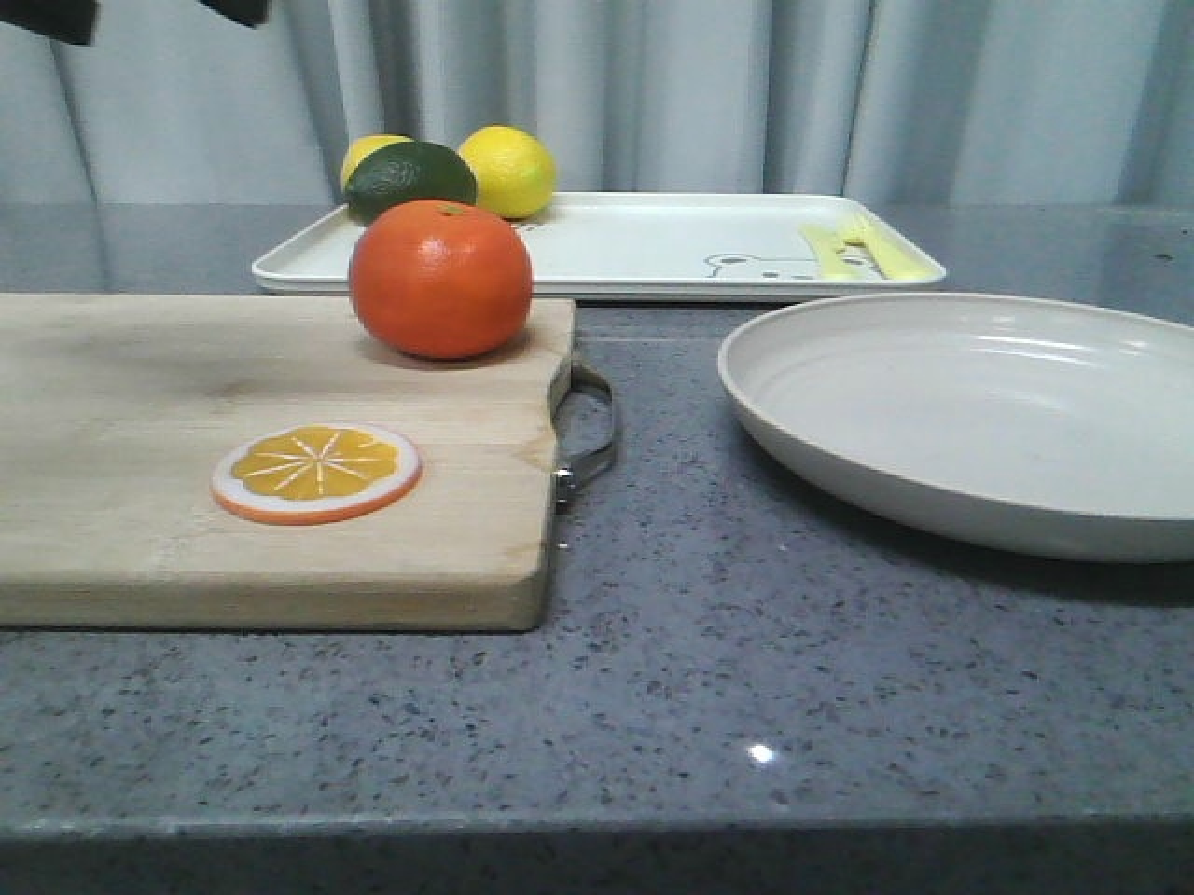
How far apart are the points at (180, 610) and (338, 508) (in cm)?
4.5
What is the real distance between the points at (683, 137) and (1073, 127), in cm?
32.4
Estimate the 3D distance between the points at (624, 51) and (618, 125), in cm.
6.1
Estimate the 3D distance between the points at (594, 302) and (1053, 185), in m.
0.507
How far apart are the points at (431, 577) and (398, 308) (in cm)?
14.4
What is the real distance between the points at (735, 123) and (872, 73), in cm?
11.4
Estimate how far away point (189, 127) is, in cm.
73.5
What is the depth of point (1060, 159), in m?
0.767
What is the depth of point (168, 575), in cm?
22.0
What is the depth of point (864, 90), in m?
0.733
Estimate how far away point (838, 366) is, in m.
0.381
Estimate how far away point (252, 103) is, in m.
0.718
